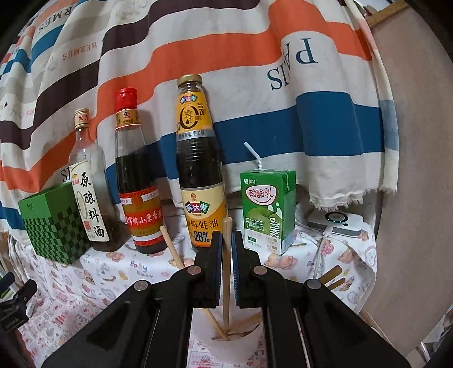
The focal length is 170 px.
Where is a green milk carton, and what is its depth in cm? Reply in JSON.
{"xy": [267, 209], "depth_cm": 21.5}
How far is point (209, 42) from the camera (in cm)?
18.5
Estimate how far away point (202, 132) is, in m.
0.20
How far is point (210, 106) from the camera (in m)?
0.22
